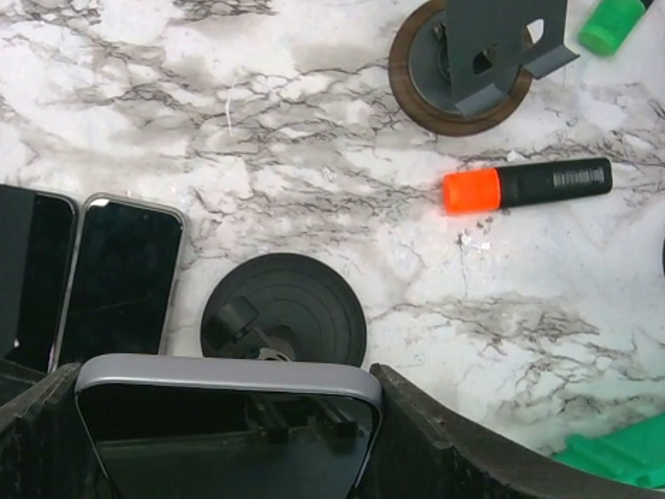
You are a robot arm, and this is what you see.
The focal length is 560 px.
Operator: If the wrist camera rolled 180 degrees about its lens axis, on which side of the brown disc would the green marker at <617, 14> appear, left or right?
Robot: Left.
Operator: Measured horizontally, which is nearer the right border of the photo: the brown disc or the green marker at <617, 14>?
Robot: The green marker.
Operator: Turning the picture 90 degrees anticlockwise into portrait, which half would hold the orange-capped marker at <491, 190>, the bottom or top?
Robot: Top.
Operator: After mirroring the image left-to-right, which would appear higher, the brown disc or the green marker at <617, 14>?
Robot: The green marker.
Operator: Suppose a hand presses on the camera-view right side of the orange-capped marker at <491, 190> and shoves it sideways; will the orange-capped marker at <491, 190> go away from the gripper or toward the gripper?
Robot: Toward the gripper.
